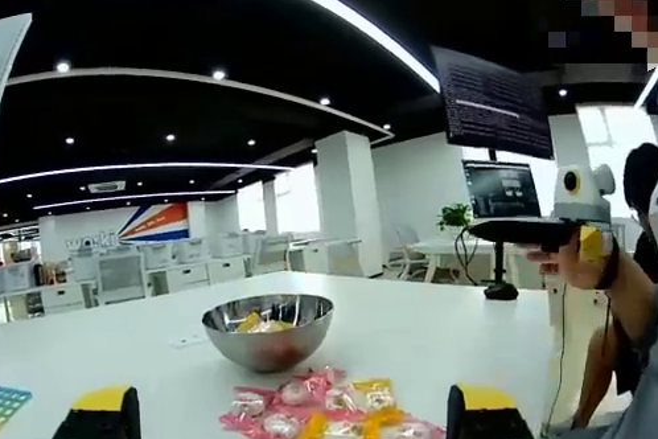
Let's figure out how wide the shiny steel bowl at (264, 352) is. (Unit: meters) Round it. 0.16 meters
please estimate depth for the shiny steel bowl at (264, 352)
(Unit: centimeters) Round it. 33 centimeters
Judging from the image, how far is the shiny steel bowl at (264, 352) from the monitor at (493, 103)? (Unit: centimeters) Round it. 104 centimeters
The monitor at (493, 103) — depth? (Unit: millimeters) 676 millimeters
